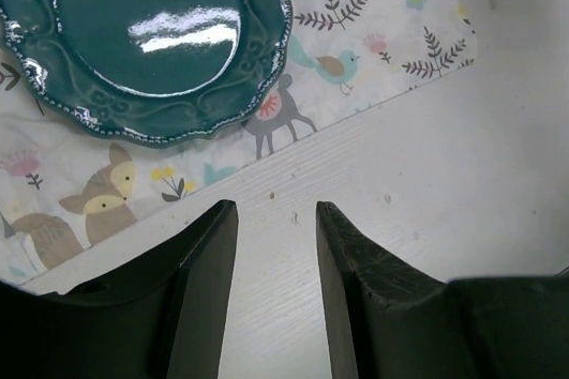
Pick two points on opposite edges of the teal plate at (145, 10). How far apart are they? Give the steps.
True size ≈ 19.5 cm
Edges: (3, 23), (290, 23)
Size in the image = 290 - 3 = 287 px
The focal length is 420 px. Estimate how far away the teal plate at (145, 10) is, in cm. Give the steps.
Depth = focal length × true size / size in the image = 420 × 19.5 / 287 = 28.5 cm
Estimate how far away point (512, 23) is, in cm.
43.7
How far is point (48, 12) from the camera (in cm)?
28.0
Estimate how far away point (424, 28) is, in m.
0.397
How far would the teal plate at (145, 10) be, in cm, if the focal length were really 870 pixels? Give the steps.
Depth = focal length × true size / size in the image = 870 × 19.5 / 287 = 59.1 cm
